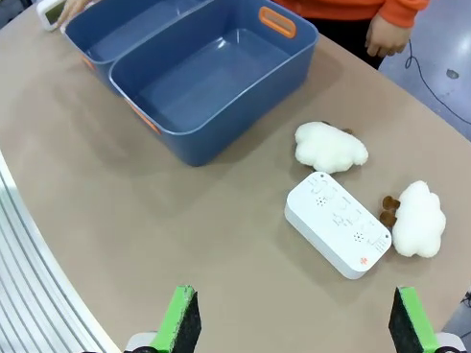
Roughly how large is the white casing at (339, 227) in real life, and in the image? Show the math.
Real span ~ 13.3 cm
Edges: (297, 186), (375, 262)
Apparent span = sqrt((375 - 297)**2 + (262 - 186)**2) = 109 px
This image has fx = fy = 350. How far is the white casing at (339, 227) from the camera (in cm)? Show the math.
Depth = focal length * real span / apparent span = 350 * 13.3 / 109 = 42.7 cm
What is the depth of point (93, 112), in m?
0.52
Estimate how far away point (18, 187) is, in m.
0.46
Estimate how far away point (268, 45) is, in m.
0.58
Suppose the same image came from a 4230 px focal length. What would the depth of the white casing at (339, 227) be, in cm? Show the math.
Depth = focal length * real span / apparent span = 4230 * 13.3 / 109 = 516.1 cm
